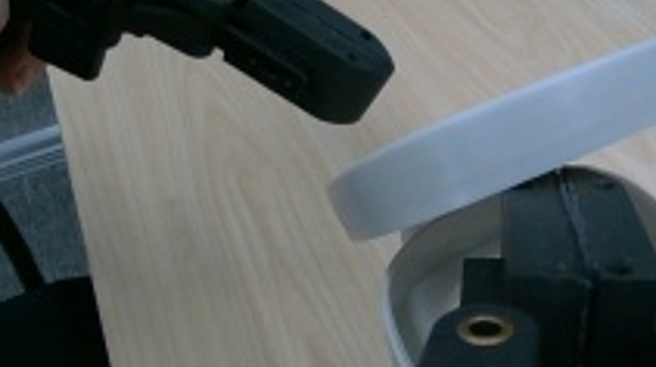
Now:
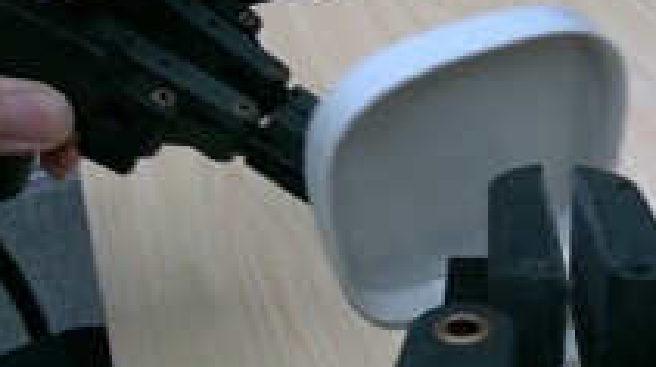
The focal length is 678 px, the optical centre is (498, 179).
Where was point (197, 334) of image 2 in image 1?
[182, 265]
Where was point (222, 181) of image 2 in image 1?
[202, 117]
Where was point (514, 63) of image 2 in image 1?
moved
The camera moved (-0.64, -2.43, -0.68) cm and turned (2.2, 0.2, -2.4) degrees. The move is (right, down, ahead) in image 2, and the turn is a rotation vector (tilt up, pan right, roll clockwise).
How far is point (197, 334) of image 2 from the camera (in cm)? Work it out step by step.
Same point in image 1: (182, 265)
Lens distortion: small
Without the rotation = (182, 265) rotated by (-2.2, -0.2, 2.4) degrees = (174, 278)
Parallax in y = 278 - 334 = -56 px
Pixels from centre = 278 - 179 = 99 px
Depth = (focal length · move down - pixels from centre · move ahead) / parallax = (678 · (-2.43) - 99 · (-0.68)) / (-56) = (-1647.54 - (-67.32)) / (-56) = -1580.22 / (-56) = 28.2 cm
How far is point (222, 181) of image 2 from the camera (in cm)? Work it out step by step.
Same point in image 1: (202, 117)
Lens distortion: small
Without the rotation = (202, 117) rotated by (-2.2, -0.2, 2.4) degrees = (202, 131)
Parallax in y = 131 - 181 = -50 px
Pixels from centre = 131 - 179 = -48 px
Depth = (focal length · move down - pixels from centre · move ahead) / parallax = (678 · (-2.43) - (-48) · (-0.68)) / (-50) = (-1647.54 - 32.64) / (-50) = -1680.18 / (-50) = 33.6 cm
